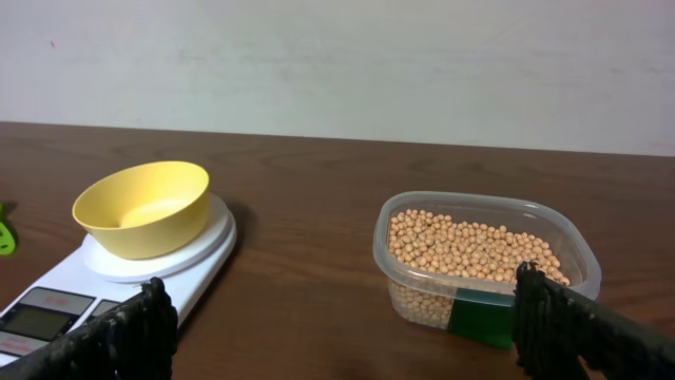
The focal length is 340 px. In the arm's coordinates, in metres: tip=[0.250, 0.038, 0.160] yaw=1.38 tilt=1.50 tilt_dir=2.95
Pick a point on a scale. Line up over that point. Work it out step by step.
Scale: at (95, 280)
Where the gripper would land: below the image
Offset right in the image ≈ -0.221 m
Offset up in the image ≈ 0.164 m
Image right, in the arm's axes = (cos(yaw), sin(yaw)) = (cos(1.38), sin(1.38)) = (0.190, 0.982)
Image up, in the arm's axes = (-sin(yaw), cos(yaw)) = (-0.982, 0.190)
Move = offset right × image right + offset up × image up = -0.221 × (0.190, 0.982) + 0.164 × (-0.982, 0.190) = (-0.203, -0.186) m
Goal = tip + move = (0.250, 0.038) + (-0.203, -0.186) = (0.047, -0.148) m
Distance to move = √((-0.203)² + (-0.186)²) = 0.275 m
Lined up already (within 0.02 m)? 0.275 ≥ 0.02, so no
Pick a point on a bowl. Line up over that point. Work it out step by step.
Bowl: at (141, 210)
Where the gripper would land: below the image
Offset right in the image ≈ -0.209 m
Offset up in the image ≈ 0.241 m
Image right, in the arm's axes = (cos(yaw), sin(yaw)) = (cos(1.38), sin(1.38)) = (0.190, 0.982)
Image up, in the arm's axes = (-sin(yaw), cos(yaw)) = (-0.982, 0.190)
Move = offset right × image right + offset up × image up = -0.209 × (0.190, 0.982) + 0.241 × (-0.982, 0.190) = (-0.276, -0.159) m
Goal = tip + move = (0.250, 0.038) + (-0.276, -0.159) = (-0.026, -0.121) m
Distance to move = √((-0.276)² + (-0.159)²) = 0.319 m
Lined up already (within 0.02 m)? 0.319 ≥ 0.02, so no
